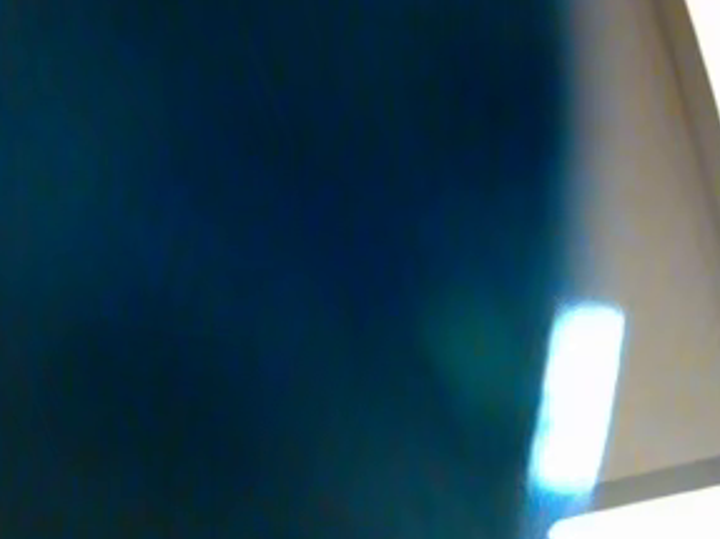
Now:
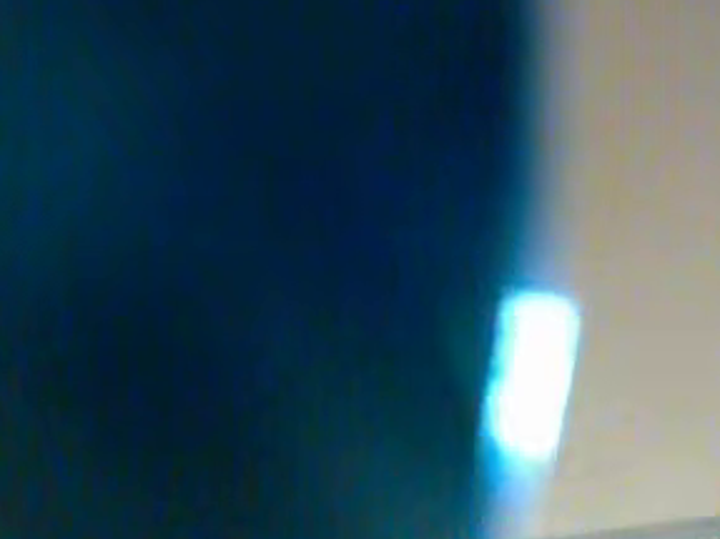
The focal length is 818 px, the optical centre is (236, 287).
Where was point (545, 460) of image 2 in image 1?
hidden
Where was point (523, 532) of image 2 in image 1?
hidden
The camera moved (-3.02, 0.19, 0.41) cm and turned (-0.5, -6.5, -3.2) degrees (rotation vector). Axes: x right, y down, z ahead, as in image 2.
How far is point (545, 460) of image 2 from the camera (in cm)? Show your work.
Same point in image 1: hidden, so can't triangulate
Depth ≈ 86.3 cm
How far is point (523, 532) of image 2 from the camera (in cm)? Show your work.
Same point in image 1: hidden, so can't triangulate
Depth ≈ 86.9 cm
